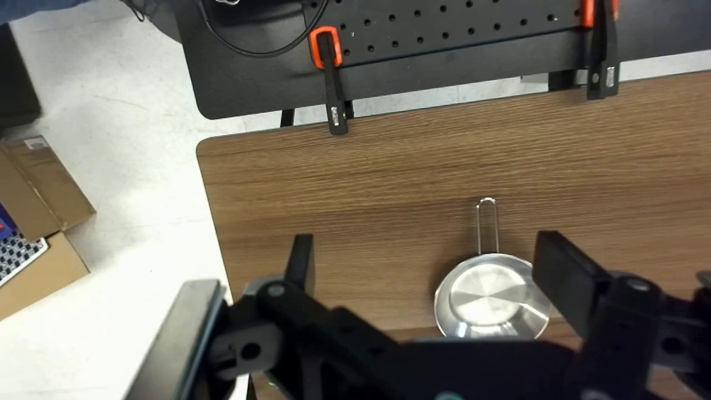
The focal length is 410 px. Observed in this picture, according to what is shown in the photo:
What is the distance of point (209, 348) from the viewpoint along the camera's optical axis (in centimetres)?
9.4

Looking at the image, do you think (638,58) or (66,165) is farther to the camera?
(66,165)

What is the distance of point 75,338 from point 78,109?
83.2 cm

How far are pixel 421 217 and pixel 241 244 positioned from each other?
8.99 inches

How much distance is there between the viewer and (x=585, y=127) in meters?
0.440

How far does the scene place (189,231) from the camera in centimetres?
129.2

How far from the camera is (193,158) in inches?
47.85

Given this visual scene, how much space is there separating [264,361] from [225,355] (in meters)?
0.012

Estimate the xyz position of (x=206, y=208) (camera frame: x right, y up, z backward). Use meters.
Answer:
(-0.464, -0.023, -1.262)

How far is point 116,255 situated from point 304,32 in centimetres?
123.9

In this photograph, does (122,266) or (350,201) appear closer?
(350,201)

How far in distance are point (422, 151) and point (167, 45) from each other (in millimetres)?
961

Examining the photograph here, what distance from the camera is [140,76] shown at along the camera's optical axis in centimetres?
115.5

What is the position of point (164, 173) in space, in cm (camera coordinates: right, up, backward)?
(-58.2, 8.4, -124.0)

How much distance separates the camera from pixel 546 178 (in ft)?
1.517

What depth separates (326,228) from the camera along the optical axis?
0.503 metres

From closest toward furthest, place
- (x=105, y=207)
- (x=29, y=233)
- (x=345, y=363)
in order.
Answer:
(x=345, y=363) < (x=29, y=233) < (x=105, y=207)

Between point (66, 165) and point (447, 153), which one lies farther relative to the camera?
point (66, 165)

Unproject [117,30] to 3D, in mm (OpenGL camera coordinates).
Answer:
(-655, 470, -1120)

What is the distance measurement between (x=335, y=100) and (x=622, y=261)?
0.388 meters

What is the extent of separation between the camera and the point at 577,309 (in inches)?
5.18

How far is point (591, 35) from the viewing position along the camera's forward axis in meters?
0.392

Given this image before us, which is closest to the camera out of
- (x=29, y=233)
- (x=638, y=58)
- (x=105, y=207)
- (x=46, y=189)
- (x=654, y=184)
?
(x=638, y=58)
